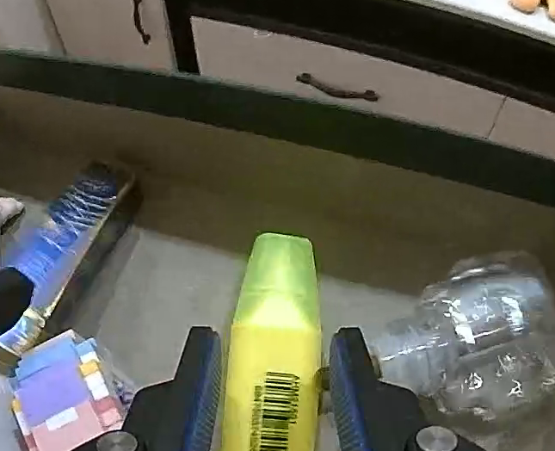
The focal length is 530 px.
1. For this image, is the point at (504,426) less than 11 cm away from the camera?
No.
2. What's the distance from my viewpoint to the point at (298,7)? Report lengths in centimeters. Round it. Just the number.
83
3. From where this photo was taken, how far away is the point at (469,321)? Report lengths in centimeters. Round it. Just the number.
14
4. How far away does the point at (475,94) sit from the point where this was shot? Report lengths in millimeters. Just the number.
822
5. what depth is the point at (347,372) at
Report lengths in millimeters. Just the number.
98
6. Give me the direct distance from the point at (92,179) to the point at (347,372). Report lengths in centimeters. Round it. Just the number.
11
